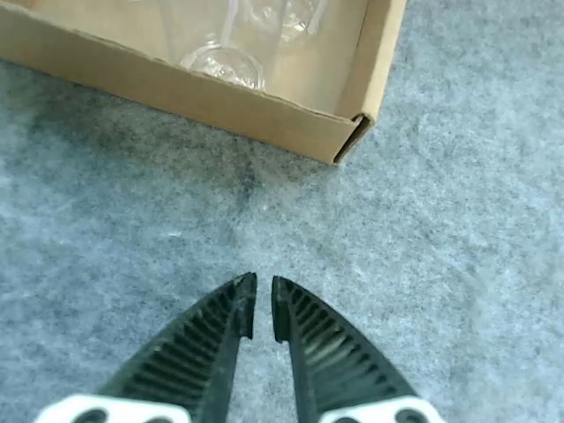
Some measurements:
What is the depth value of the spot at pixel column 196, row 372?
84 millimetres.

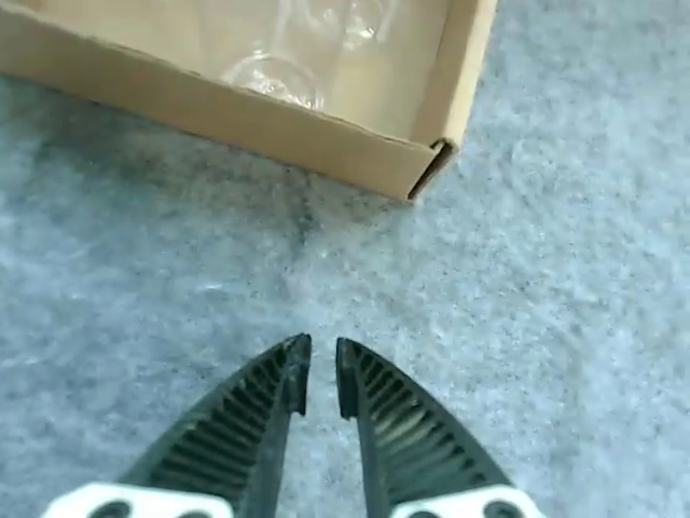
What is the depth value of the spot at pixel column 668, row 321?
174 millimetres.

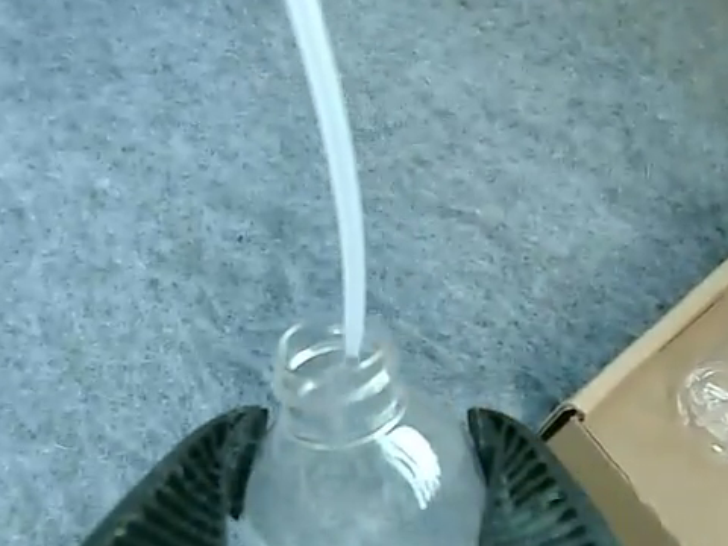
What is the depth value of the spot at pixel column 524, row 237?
250 millimetres.

